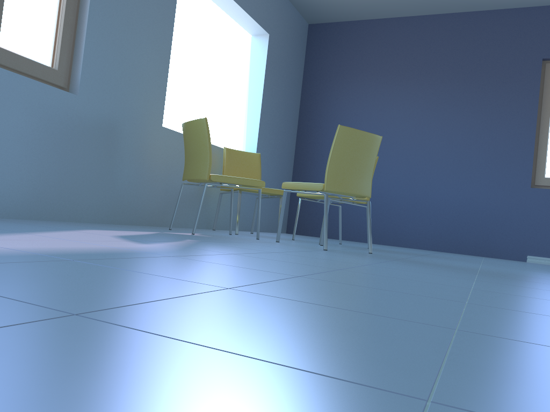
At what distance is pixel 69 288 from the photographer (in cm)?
70

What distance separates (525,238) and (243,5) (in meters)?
3.42

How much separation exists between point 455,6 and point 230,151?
2852 mm

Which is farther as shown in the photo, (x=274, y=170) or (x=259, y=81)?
(x=274, y=170)

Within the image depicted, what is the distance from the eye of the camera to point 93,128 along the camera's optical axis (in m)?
2.79

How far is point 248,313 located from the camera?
0.66 meters

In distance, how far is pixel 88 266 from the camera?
958 mm

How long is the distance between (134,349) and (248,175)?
359 centimetres

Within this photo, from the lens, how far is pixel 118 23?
9.53ft

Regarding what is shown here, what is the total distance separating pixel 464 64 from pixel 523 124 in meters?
0.85

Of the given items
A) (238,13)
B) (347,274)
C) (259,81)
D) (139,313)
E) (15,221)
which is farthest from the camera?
(259,81)

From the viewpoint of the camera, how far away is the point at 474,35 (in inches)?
192

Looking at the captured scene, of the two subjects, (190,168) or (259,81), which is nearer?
(190,168)

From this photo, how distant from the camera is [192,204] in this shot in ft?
12.4

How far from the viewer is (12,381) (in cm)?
33

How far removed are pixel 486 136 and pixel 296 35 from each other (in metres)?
2.31

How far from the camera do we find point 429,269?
197 centimetres

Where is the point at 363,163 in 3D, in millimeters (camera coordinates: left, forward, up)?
(-518, 2777, 249)

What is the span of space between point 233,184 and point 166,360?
8.50 feet

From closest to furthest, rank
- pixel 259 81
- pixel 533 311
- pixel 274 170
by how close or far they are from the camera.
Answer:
1. pixel 533 311
2. pixel 259 81
3. pixel 274 170

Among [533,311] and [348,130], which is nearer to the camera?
[533,311]

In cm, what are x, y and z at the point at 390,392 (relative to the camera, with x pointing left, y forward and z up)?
(-10, 39, -15)

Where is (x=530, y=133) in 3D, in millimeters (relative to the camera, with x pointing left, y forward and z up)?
(-2469, 4606, 704)
